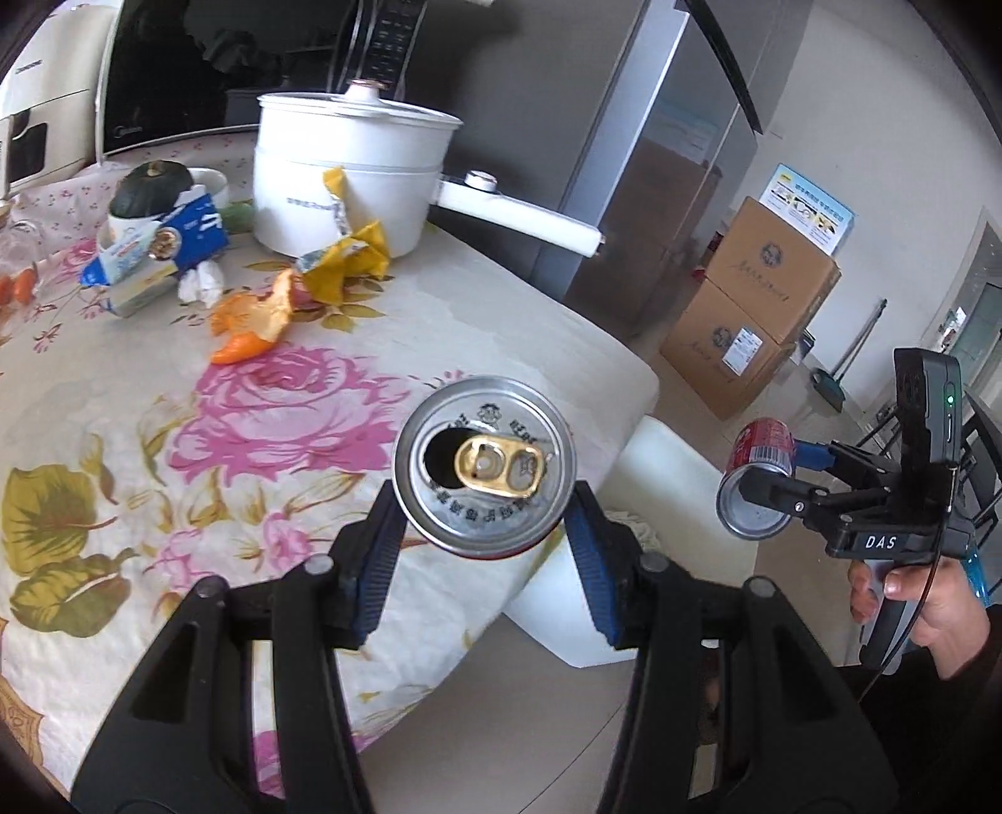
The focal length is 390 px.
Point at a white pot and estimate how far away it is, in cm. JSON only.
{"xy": [391, 148], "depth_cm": 29.5}
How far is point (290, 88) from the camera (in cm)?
35.5
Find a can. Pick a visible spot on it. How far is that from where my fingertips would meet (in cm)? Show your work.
Where the fingertips would meet: pixel (483, 493), depth ≈ 13.1 cm
Can: pixel (485, 462), depth ≈ 9.8 cm
Forward = object depth - fingertip depth = 9.8 - 13.1 = -3.3 cm
Right of the fingertips ≈ 0.1 cm
Down from the fingertips ≈ -1.7 cm
Straight-line distance = √(forward² + right² + down²) = √((-3.3)² + 0.1² + (-1.7)²) = 3.7 cm
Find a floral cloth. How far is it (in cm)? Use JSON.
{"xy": [182, 456], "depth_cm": 18.2}
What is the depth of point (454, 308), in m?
0.386
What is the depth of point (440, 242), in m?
0.497
